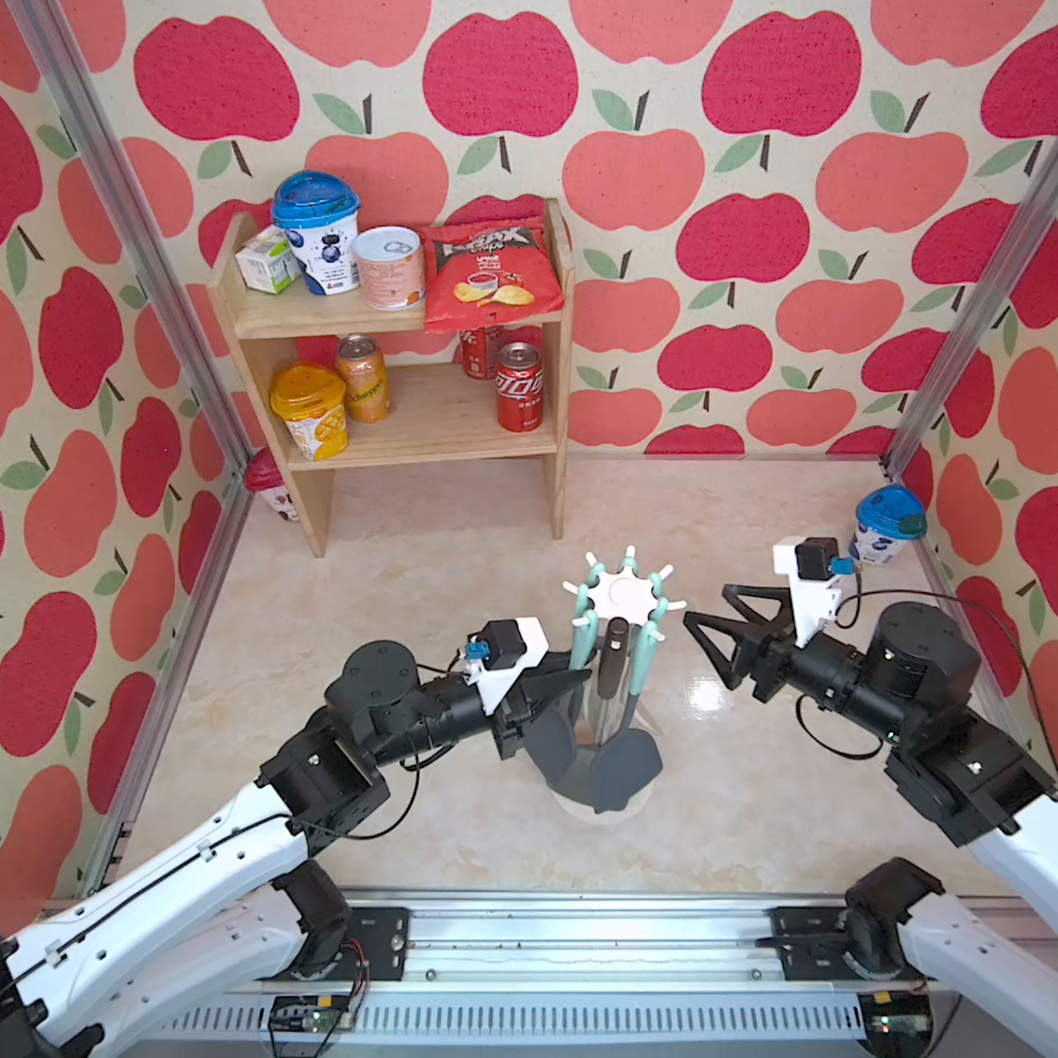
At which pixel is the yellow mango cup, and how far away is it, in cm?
(316, 424), 87.9 cm
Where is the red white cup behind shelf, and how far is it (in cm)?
(263, 476), 107.0 cm
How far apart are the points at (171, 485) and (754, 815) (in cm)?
94.4
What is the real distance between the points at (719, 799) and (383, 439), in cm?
65.4
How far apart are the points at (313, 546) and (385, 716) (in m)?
0.617
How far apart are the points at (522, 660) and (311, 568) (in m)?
0.651
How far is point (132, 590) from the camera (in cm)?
91.7
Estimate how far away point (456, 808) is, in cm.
85.7
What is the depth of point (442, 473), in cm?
121.2
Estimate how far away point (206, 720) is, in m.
0.927
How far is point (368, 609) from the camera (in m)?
1.033
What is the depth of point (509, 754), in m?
0.606
